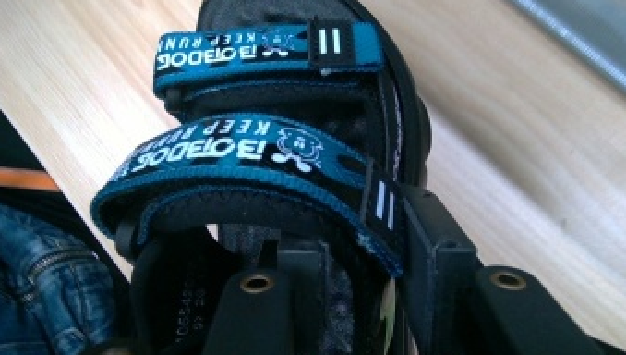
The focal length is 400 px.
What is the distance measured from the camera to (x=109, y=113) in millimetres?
283

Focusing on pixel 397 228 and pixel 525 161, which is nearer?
pixel 397 228

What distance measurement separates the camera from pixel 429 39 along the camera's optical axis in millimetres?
257

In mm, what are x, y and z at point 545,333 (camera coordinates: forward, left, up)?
(54, -33, -22)

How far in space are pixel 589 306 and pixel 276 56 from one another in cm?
21.9

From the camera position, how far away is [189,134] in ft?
0.286

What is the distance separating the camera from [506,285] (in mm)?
67

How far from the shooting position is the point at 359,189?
0.087 m

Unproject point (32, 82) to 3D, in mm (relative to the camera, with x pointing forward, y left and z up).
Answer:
(297, 203, 69)

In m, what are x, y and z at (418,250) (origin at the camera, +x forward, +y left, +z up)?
(0.078, -0.021, -0.014)

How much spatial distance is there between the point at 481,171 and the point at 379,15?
0.121 m

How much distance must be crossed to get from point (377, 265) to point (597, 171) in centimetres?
20.7

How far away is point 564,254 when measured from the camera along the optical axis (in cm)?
22.2

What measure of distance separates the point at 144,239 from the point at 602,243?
0.240 meters

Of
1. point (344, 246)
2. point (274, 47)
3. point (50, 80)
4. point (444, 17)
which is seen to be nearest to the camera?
point (344, 246)

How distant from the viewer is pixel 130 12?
295 mm

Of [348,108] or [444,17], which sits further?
[444,17]

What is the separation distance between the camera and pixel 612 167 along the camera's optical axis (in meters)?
0.226

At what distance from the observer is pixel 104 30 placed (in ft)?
0.969

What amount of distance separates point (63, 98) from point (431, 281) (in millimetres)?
304

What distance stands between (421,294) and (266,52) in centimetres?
8.0

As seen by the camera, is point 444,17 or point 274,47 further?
point 444,17

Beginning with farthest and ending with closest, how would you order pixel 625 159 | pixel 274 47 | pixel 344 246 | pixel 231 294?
pixel 625 159 > pixel 274 47 > pixel 344 246 > pixel 231 294
